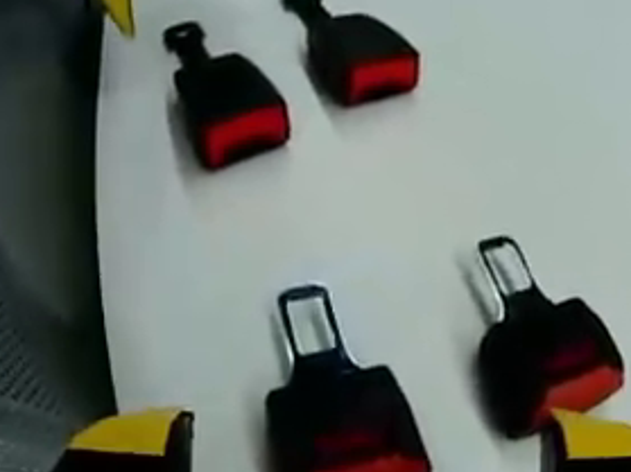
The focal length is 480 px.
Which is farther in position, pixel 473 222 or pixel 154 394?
pixel 473 222

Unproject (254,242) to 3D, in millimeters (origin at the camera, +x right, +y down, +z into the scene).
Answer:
(-28, 3, 223)

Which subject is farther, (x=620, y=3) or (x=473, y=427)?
(x=620, y=3)

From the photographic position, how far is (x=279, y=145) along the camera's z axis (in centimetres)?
25.8

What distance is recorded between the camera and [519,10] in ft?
1.18

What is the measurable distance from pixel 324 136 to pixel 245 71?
5.8 cm

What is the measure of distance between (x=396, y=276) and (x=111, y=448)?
15.1 cm

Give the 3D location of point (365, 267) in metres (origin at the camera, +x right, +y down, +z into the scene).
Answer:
(0.022, 0.014, 0.216)

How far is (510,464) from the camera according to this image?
0.16 metres

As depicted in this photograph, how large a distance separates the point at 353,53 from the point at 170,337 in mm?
182

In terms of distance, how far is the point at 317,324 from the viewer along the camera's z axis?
20.0 cm

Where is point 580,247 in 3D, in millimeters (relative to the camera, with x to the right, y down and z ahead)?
(135, 8, 221)

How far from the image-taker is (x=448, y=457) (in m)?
0.17

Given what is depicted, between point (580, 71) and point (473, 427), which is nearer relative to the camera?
point (473, 427)

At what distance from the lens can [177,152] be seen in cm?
25.7

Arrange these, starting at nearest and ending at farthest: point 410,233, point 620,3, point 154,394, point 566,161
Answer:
point 154,394 < point 410,233 < point 566,161 < point 620,3

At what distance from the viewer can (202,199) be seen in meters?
0.24

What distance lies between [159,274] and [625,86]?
13.69 inches

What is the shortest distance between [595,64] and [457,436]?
1.008 feet

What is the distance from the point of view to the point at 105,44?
0.32m

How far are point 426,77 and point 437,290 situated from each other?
6.14 inches

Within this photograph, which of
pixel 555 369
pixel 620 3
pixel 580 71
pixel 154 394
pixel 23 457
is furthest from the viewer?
pixel 620 3

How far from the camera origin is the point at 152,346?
0.19m
